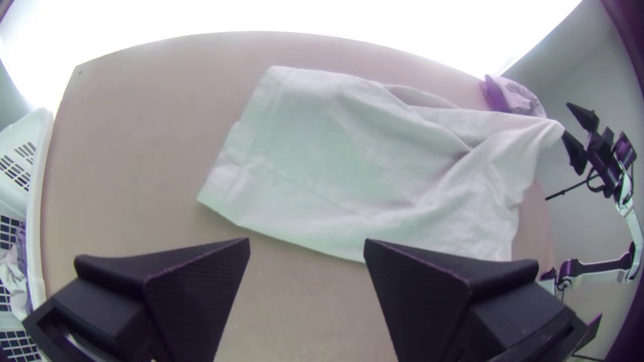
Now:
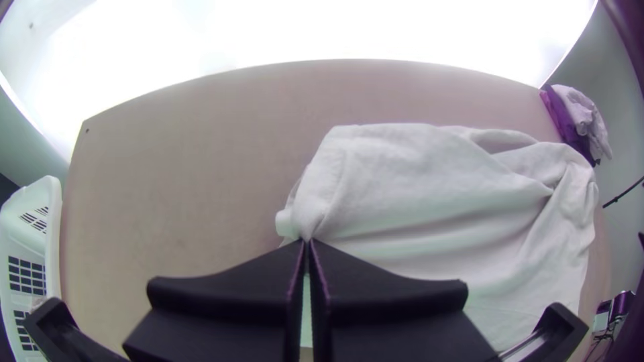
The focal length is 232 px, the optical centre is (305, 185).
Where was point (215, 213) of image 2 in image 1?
[186, 123]
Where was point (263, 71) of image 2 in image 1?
[230, 35]
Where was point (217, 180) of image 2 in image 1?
[189, 102]
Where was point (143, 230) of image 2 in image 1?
[127, 137]
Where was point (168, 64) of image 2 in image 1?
[147, 29]
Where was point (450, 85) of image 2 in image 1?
[379, 59]
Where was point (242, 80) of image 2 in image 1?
[214, 40]
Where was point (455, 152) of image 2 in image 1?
[365, 94]
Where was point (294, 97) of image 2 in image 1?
[251, 54]
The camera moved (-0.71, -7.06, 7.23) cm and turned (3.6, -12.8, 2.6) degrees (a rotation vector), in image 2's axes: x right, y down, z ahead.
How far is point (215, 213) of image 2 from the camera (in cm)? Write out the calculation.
In image 1: (186, 123)
Lens distortion: too large to triangulate
Depth ≈ 17.4 cm
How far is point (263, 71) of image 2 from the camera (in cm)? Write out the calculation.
In image 1: (230, 35)
Lens distortion: too large to triangulate
Depth ≈ 24.1 cm
